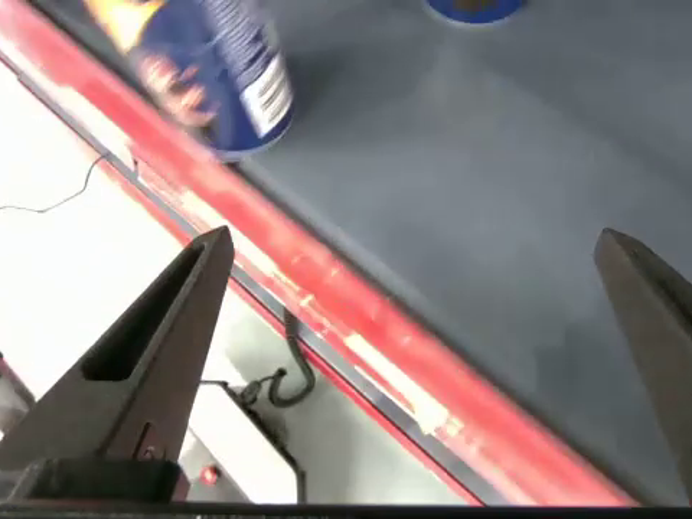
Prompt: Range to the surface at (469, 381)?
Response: 20.5 cm

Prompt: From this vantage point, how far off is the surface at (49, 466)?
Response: 6.4 cm

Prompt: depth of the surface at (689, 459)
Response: 8.2 cm

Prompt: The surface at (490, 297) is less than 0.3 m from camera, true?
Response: yes

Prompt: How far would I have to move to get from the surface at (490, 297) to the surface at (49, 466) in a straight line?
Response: 18.4 cm

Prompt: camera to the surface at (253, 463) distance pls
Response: 94.1 cm

